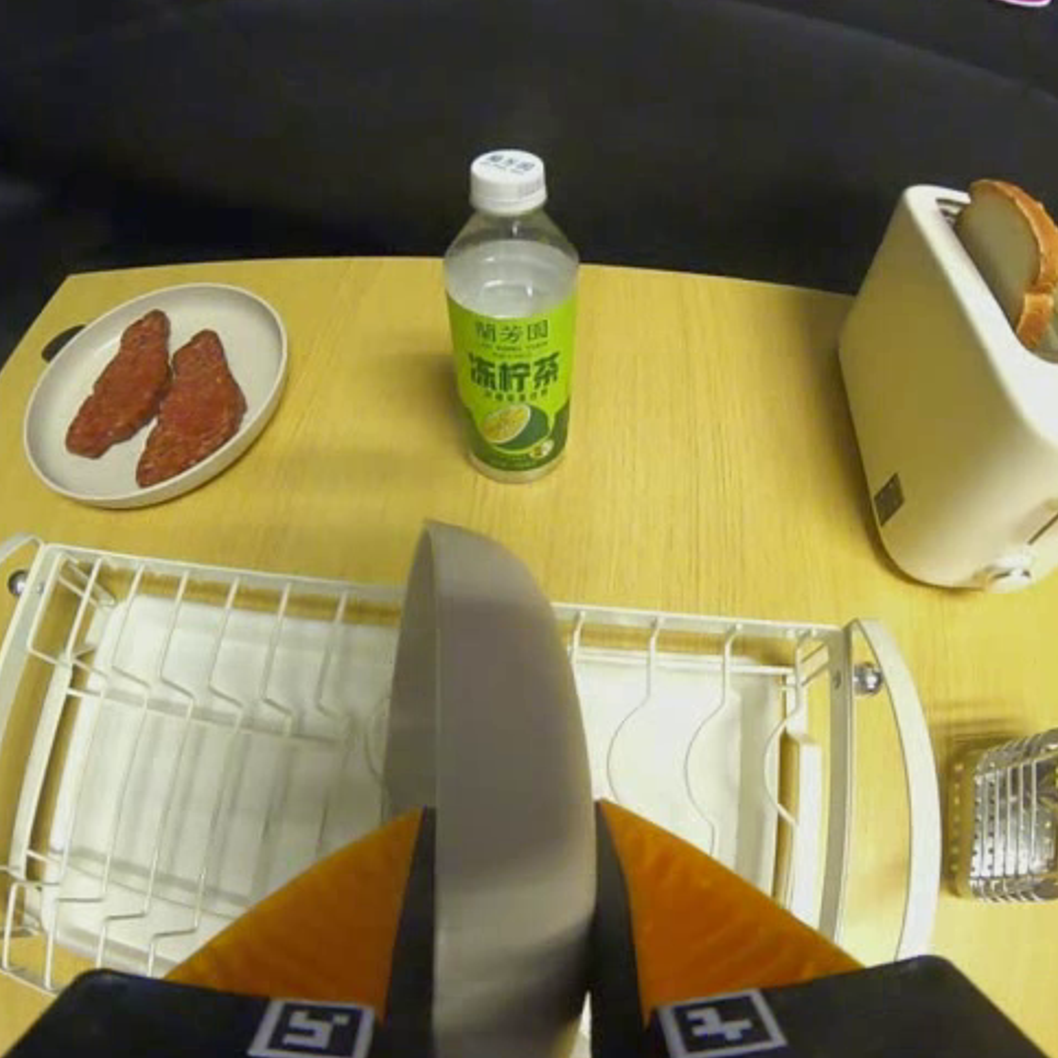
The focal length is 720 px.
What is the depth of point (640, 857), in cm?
11.7
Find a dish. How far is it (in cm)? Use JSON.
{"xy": [158, 393], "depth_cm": 43.2}
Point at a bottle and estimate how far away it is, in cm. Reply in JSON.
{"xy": [511, 318], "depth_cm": 29.0}
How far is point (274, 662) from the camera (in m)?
0.347
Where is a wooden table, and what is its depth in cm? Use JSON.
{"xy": [717, 443], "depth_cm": 42.9}
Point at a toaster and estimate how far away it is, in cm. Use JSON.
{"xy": [991, 408], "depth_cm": 26.0}
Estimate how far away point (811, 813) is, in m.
0.306
